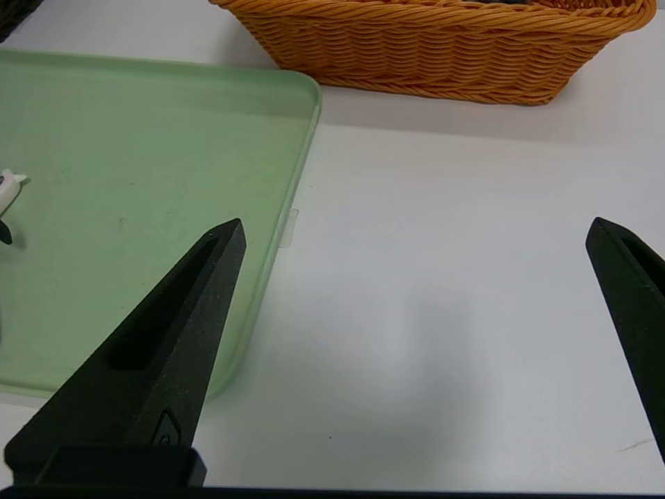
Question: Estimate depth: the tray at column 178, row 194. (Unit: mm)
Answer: about 316 millimetres

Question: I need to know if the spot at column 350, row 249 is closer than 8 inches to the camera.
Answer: no

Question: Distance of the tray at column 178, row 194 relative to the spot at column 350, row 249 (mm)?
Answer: about 126 millimetres

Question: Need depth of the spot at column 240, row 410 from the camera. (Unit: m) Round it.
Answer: about 0.23 metres

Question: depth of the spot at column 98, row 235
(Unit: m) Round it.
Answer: about 0.30 metres

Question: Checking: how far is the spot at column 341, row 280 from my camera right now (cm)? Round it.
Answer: about 27 centimetres

